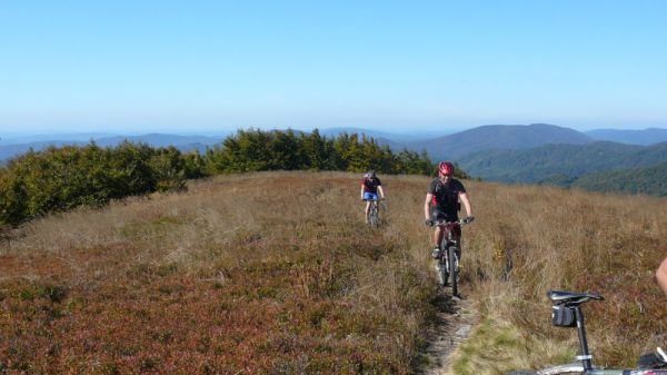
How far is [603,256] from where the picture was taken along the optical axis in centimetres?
977

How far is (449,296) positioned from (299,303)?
3009 mm

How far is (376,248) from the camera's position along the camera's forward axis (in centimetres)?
1140

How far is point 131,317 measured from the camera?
278 inches

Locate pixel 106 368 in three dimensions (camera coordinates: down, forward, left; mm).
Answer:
(1997, 5297, 2506)

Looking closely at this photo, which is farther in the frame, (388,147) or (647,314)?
(388,147)

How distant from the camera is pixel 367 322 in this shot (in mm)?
6879

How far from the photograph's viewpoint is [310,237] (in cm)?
1212

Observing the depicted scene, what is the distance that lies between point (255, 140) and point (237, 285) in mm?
55940

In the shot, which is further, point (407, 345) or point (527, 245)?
point (527, 245)

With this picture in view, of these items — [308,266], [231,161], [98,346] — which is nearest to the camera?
[98,346]

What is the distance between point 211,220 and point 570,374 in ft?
40.9

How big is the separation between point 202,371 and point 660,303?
667 cm

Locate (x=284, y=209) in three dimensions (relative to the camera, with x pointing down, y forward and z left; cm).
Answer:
(81, 1756, 181)

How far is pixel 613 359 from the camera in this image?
577 centimetres

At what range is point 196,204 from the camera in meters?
19.8

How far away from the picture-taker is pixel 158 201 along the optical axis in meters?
22.3

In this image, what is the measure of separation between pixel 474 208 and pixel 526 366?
38.0 ft

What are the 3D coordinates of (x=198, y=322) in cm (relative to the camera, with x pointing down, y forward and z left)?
(192, 686, 193)

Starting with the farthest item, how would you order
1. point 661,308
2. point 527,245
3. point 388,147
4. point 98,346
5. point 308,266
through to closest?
point 388,147, point 527,245, point 308,266, point 661,308, point 98,346

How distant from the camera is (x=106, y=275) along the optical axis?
31.4 feet

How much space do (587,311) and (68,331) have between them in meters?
7.39
